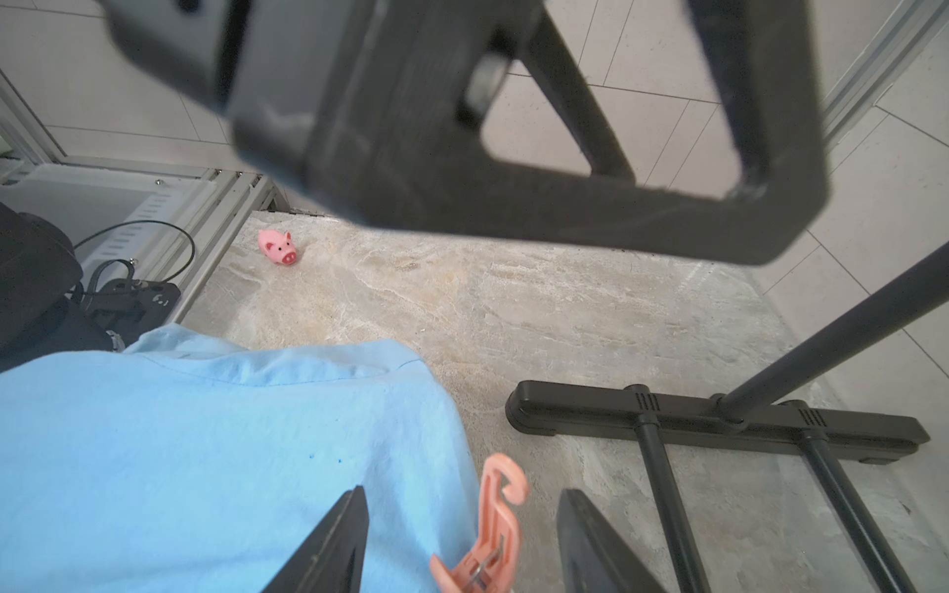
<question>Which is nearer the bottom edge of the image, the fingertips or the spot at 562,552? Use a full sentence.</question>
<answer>The spot at 562,552 is closer to the bottom edge than the fingertips.</answer>
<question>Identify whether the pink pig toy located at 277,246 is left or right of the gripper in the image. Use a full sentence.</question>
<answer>Measured against the claw, the pink pig toy located at 277,246 lies left.</answer>
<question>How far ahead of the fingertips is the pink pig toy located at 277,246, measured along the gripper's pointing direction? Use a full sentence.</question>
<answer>Along where the gripper points, the separation between its tips and the pink pig toy located at 277,246 is 33.2cm.</answer>
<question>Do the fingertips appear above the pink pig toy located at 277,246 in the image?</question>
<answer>No.</answer>
